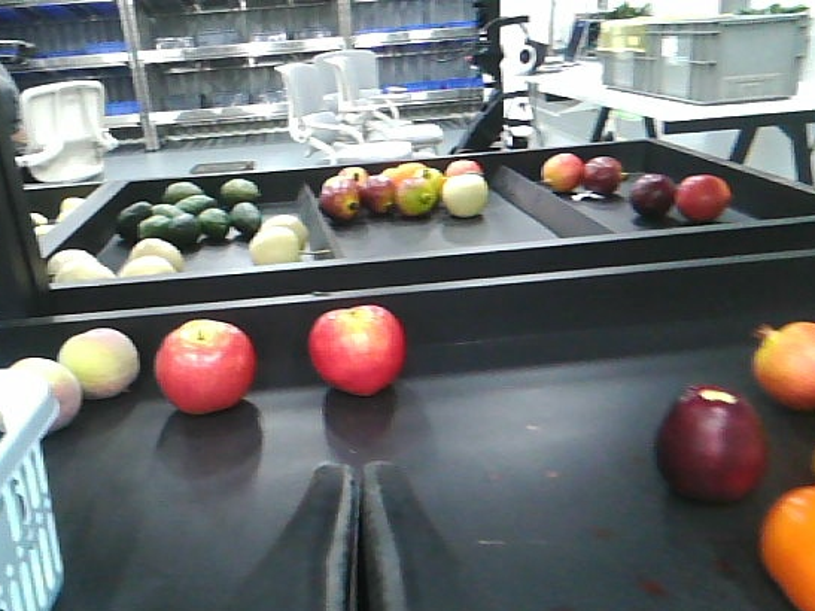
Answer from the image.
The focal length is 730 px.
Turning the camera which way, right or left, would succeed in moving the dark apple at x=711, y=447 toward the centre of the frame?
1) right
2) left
1
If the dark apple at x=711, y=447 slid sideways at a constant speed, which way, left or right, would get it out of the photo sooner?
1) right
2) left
1
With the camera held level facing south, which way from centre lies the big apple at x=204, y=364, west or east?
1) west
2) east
2
